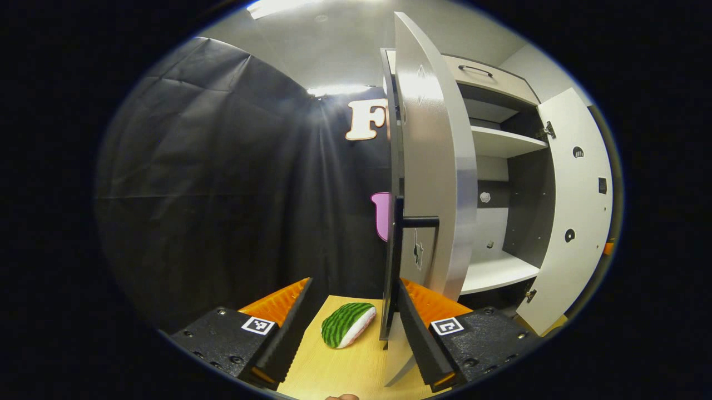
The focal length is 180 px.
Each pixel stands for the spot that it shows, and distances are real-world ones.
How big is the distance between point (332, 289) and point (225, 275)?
823 millimetres

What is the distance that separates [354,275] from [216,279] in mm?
833

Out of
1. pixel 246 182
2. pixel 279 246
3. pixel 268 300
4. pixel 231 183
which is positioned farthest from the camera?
pixel 279 246

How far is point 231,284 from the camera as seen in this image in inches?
15.03

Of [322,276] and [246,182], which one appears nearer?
[246,182]

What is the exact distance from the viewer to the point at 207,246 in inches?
12.86

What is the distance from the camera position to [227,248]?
0.40m

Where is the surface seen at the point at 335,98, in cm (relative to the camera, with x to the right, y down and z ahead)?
(-13.5, -78.6, 98.3)

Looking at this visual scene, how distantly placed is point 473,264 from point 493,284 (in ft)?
0.55

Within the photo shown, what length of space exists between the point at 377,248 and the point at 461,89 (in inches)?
37.18

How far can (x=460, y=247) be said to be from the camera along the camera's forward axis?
0.290ft

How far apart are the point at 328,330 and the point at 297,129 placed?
3.212 ft

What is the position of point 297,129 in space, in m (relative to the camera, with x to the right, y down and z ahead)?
(-0.285, -0.408, 0.768)

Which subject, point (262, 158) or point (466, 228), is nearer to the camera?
point (466, 228)

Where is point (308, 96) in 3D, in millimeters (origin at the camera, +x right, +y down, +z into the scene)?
(-275, -703, 838)

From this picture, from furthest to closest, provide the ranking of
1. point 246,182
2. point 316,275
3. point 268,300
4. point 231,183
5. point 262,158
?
point 316,275 > point 262,158 > point 246,182 > point 231,183 > point 268,300

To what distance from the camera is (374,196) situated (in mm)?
955

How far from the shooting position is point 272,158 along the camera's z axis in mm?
606

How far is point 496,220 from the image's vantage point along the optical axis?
1.836 feet

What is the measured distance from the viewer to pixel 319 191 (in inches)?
38.26

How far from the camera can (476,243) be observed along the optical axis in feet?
1.93

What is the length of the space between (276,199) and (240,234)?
23.5 centimetres

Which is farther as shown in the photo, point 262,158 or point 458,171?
point 262,158
